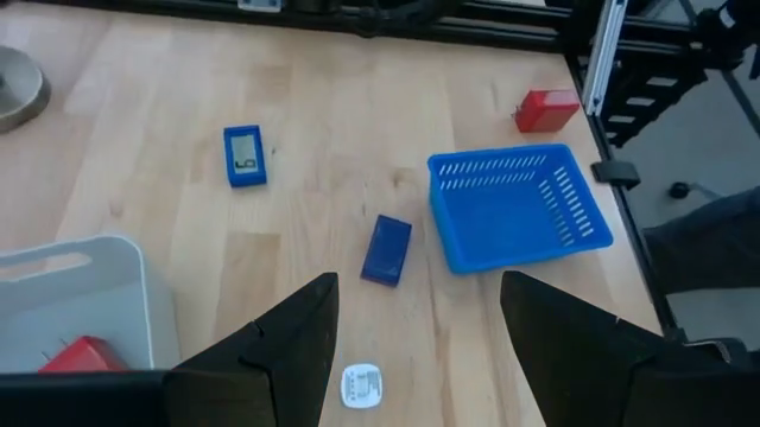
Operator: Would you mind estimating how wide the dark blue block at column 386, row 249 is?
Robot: 3.4 centimetres wide.
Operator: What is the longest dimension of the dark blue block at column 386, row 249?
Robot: Approximately 6.3 centimetres.
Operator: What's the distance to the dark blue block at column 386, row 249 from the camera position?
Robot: I'd estimate 35.3 centimetres.
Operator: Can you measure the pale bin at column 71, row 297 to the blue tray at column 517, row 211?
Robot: Just about 41.1 centimetres.
